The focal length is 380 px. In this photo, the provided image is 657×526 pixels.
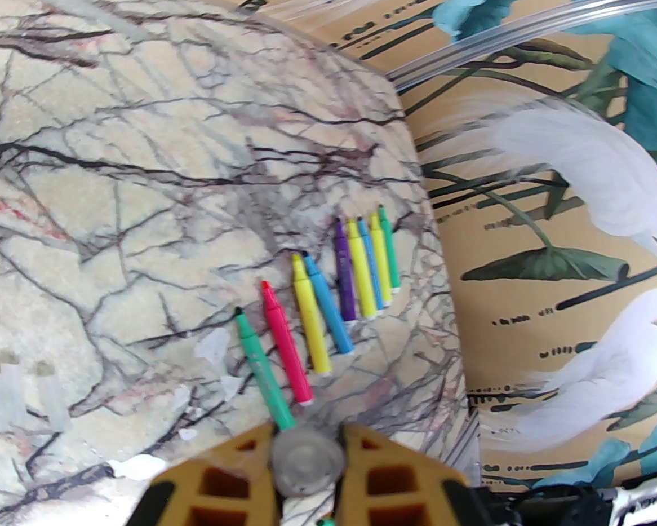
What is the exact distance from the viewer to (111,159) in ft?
0.78

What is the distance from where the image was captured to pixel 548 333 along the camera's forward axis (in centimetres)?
63.1

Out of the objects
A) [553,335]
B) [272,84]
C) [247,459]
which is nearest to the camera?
[247,459]

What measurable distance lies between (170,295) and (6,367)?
0.14 metres

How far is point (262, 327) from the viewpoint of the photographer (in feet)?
1.07

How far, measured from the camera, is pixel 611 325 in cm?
54.8

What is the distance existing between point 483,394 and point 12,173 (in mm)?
846

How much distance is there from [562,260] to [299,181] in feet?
1.71

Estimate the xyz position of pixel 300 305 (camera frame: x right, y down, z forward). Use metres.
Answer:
(-0.027, 0.041, 0.361)

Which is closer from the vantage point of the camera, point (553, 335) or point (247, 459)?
point (247, 459)

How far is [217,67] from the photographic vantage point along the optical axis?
0.34 meters

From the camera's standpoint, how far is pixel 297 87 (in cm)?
43.5

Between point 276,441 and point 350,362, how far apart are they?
0.35m

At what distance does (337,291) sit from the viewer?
0.42 metres

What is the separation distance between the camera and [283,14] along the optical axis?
1.473ft

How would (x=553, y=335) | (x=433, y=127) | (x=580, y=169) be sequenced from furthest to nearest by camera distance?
1. (x=433, y=127)
2. (x=553, y=335)
3. (x=580, y=169)

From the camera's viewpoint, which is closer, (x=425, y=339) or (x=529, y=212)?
(x=425, y=339)

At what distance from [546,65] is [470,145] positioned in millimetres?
244

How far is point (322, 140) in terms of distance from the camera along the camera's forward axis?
451 millimetres

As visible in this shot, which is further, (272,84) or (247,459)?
(272,84)

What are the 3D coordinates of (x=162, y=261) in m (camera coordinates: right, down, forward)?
(-0.123, -0.001, 0.261)

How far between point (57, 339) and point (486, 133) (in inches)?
29.00

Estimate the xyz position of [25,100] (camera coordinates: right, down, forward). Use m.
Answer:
(-0.217, -0.118, 0.180)
